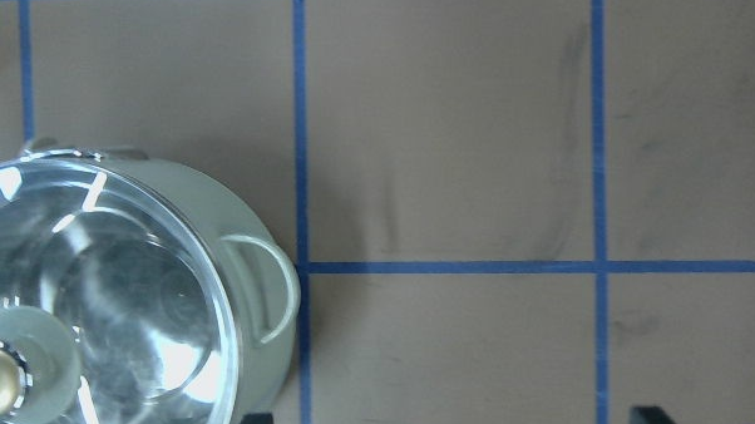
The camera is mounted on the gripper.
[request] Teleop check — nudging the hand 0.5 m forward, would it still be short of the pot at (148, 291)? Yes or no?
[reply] No
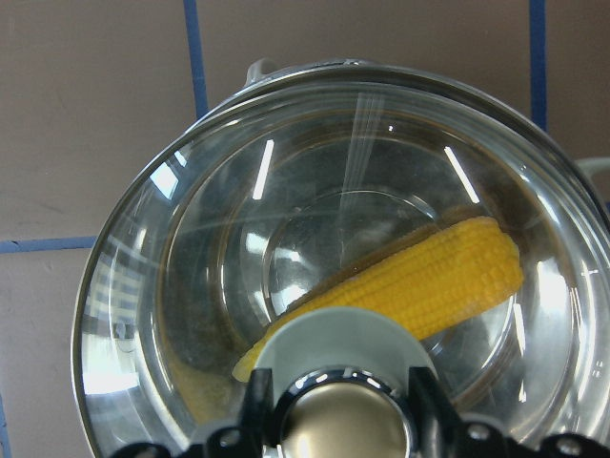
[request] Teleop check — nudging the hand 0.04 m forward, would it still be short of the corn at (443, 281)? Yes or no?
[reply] Yes
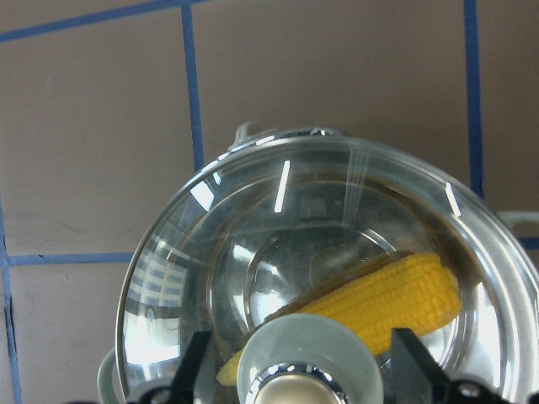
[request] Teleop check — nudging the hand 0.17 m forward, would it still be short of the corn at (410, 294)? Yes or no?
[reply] No
